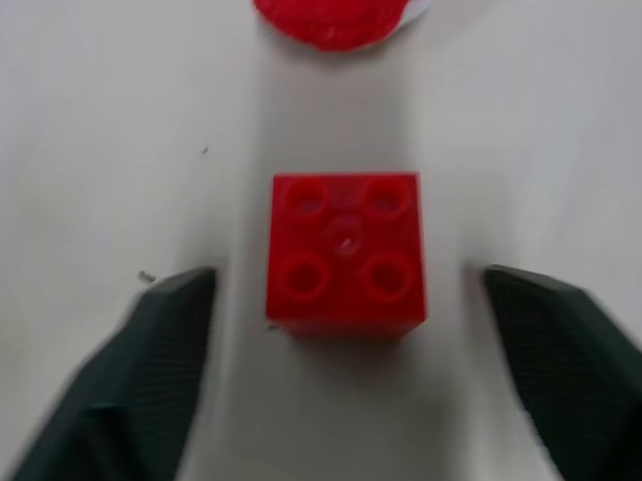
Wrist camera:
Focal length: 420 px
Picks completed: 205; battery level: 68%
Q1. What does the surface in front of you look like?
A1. A plain whitish surface

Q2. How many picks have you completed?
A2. 205 picks

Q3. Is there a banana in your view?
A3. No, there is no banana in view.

Q4. How far back from the lens is the surface at (x=378, y=30) in centimetres?
A4. About 11.8 cm.

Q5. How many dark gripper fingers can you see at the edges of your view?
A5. Two

Q6. Give me the range from the camera to the surface at (x=325, y=72). I need it in centimetres.
A6. Roughly 12.6 cm from the viewpoint.

